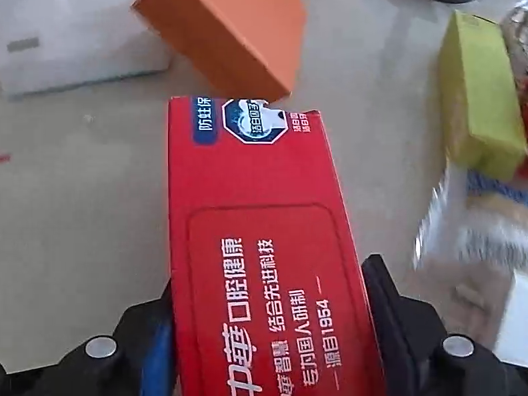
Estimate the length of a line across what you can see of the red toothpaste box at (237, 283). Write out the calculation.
True size: about 4.5 cm
Opposite edges: (173, 292), (358, 267)
Apparent size = sqrt((358 - 173)^2 + (292 - 267)^2) = 187 px
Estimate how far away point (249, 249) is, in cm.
9.7
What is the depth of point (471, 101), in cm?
15.2
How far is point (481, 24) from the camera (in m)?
0.19
